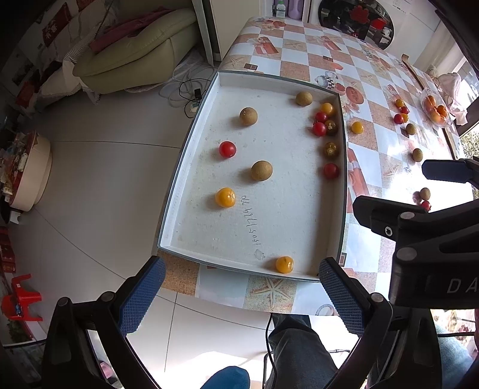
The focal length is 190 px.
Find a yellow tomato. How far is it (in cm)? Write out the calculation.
Position in the image: (225, 197)
Edges: (215, 197), (235, 197)
Size in pixels = 235 − 215 = 20 px
Real size ≈ 2.4 cm
Depth = focal length × real size ÷ size in pixels = 190 × 2.4 ÷ 20 = 22.8 cm
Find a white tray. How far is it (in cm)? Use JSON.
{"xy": [295, 212], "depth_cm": 22.8}
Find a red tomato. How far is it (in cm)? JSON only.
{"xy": [227, 147], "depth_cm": 23.1}
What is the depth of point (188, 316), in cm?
72.8
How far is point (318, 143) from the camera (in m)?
0.249
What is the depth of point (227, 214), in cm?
23.1
